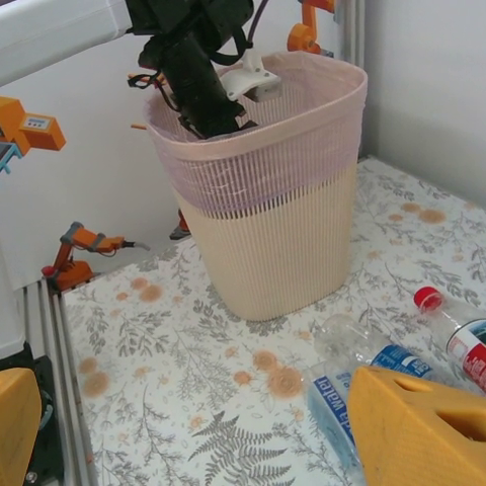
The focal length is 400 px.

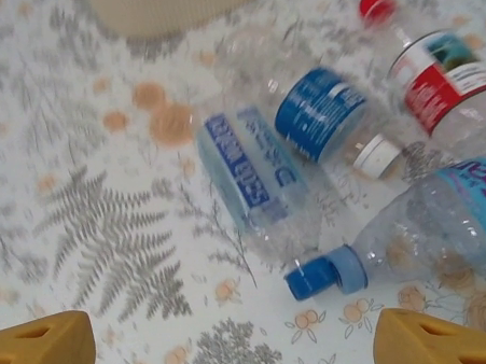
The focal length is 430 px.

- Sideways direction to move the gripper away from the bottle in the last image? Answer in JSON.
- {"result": "left"}
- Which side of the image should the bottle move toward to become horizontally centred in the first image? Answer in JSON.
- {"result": "left"}
